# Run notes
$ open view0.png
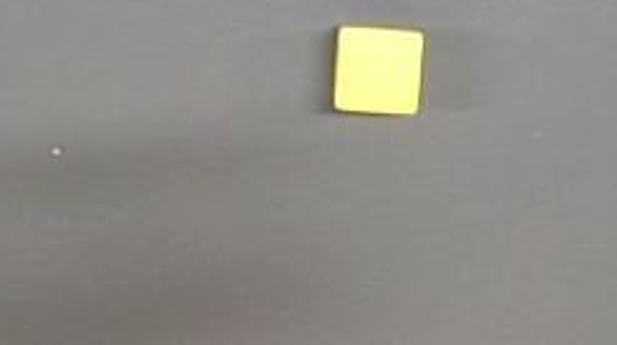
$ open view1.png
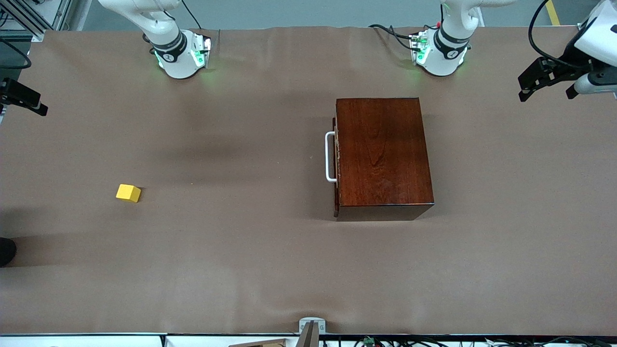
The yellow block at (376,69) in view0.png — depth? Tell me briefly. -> Estimated at 57.5 centimeters.
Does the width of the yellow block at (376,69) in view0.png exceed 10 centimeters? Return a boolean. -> false
